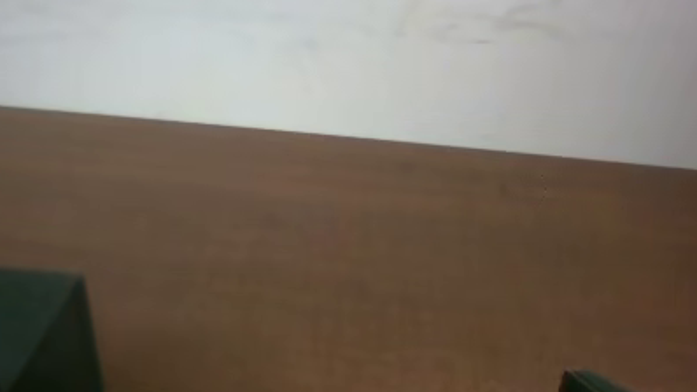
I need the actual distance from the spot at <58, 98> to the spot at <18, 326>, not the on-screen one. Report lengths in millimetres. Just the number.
498
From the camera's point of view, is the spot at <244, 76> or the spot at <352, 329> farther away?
spot at <244, 76>
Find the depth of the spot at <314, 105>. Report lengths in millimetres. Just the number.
634
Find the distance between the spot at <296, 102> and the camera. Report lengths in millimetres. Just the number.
633
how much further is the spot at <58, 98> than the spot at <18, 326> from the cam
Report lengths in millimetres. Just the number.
418
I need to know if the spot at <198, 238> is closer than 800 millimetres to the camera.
Yep
